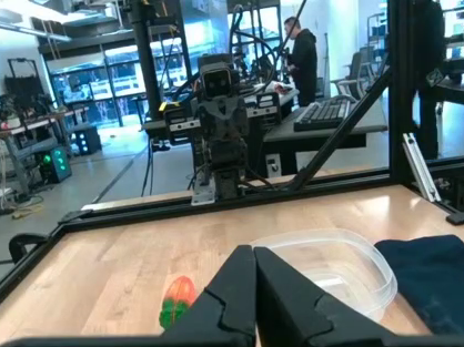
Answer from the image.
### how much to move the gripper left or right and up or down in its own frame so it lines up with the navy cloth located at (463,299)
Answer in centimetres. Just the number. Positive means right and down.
24.3, 17.0

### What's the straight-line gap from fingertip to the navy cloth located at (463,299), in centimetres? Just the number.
37.1

